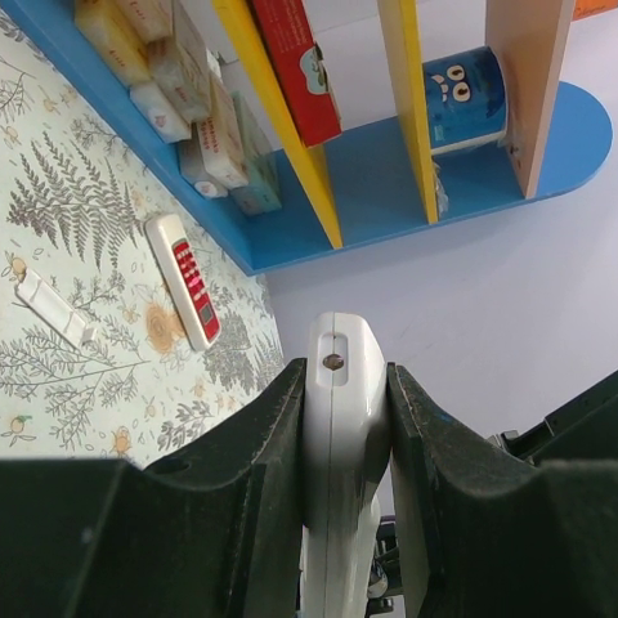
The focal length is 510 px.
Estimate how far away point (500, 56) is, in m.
0.592
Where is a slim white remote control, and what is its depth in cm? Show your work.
Location: (165, 231)
Edges: (159, 217), (209, 346)
Size in pixels = √((209 − 159)² + (346 − 217)²) = 138 px
Real size ≈ 13.0 cm
Depth = focal length × real size ÷ size in pixels = 510 × 13.0 ÷ 138 = 48.0 cm
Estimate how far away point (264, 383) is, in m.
0.680
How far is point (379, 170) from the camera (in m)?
0.727
